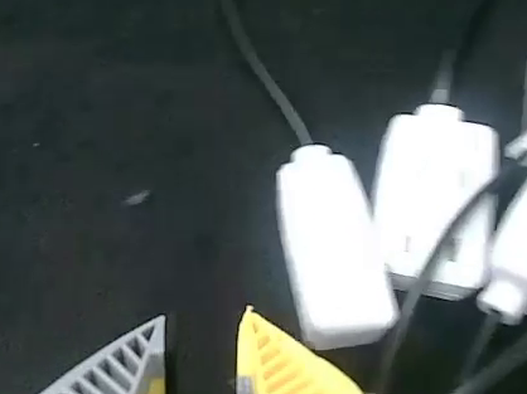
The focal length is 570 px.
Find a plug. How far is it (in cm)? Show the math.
Pixel: (344, 300)
Edge pixels: (307, 146), (355, 343)
Size in pixels = √((355 - 307)² + (343 - 146)²) = 203 px
Physical size ≈ 5.3 cm
Distance from the camera = focal length · physical size / size in pixels = 570 · 5.3 / 203 = 14.9 cm
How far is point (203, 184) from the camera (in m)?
0.176
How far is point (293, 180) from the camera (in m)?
0.148
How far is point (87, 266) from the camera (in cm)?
17.2
